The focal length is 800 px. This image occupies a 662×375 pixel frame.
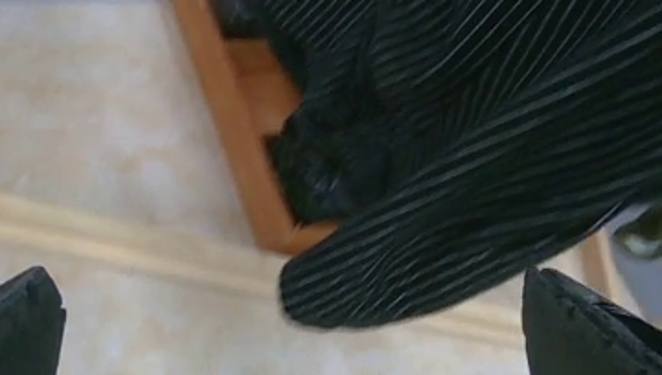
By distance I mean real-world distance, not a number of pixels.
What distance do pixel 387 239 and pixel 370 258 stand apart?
1.1 centimetres

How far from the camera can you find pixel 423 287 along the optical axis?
0.30 metres

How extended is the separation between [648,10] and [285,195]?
0.38m

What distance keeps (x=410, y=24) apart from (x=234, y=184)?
0.34 meters

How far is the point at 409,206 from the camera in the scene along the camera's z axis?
28.8 cm

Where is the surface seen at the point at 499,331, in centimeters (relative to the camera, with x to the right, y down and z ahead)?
(13.9, 12.0, 67.0)

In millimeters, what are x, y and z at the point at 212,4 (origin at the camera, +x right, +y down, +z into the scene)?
(-97, -149, 642)

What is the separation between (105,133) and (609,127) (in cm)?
43.8

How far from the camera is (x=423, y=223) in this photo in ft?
0.94

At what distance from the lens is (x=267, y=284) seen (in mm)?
585

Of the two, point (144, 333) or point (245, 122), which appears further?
point (245, 122)

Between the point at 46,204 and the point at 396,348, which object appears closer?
the point at 46,204

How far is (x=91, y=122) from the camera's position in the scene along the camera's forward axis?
594mm

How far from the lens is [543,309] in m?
0.14

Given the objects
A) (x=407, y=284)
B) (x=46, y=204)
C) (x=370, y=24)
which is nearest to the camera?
(x=407, y=284)

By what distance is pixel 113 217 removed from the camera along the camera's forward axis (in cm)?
52.9

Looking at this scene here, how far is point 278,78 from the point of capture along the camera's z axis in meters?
0.69

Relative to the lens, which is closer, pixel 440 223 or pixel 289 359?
pixel 440 223

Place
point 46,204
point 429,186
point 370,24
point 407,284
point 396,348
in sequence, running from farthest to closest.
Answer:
point 396,348, point 46,204, point 370,24, point 407,284, point 429,186

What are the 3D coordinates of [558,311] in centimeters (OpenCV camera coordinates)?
(3.7, 2.0, 13.1)

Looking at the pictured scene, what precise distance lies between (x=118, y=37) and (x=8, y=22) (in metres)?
0.09

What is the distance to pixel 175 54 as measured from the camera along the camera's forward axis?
66.5cm

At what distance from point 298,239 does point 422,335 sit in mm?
137
